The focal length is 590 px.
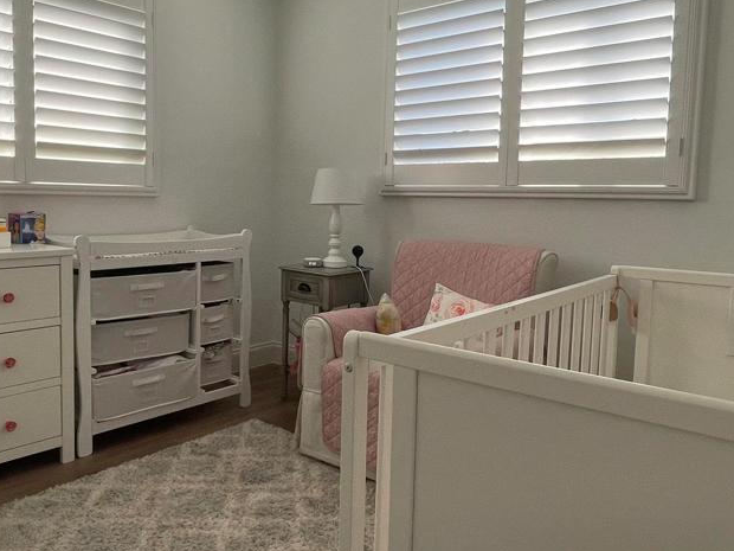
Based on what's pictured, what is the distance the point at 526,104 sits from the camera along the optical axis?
270 cm

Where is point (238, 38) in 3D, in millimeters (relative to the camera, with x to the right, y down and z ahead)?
(-794, -1440, 3422)

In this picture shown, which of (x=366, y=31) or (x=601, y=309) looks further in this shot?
(x=366, y=31)

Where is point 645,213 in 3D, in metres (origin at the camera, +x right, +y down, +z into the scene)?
(1.07, -0.26, 2.50)

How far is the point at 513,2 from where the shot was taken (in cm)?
269

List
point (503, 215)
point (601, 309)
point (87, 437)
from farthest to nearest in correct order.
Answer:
point (503, 215) → point (87, 437) → point (601, 309)

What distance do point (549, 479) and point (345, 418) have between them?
32 centimetres

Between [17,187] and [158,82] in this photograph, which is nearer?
[17,187]

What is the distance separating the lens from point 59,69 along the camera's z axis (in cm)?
257

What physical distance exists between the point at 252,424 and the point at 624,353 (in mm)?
1610

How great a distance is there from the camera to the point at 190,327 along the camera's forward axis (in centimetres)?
274

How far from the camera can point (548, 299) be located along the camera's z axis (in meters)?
1.49

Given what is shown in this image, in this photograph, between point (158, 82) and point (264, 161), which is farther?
point (264, 161)

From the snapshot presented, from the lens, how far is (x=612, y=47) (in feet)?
8.13

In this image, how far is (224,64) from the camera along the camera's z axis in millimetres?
3354

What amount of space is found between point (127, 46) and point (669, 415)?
2964 mm

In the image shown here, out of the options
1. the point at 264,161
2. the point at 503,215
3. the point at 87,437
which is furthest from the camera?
the point at 264,161

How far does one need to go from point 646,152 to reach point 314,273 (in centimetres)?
153

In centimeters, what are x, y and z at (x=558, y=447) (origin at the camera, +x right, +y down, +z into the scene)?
(23, 21, 78)

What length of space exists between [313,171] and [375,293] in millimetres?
844

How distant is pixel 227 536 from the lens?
1.86m

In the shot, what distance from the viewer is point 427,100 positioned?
299cm

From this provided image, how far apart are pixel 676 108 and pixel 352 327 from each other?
149 cm
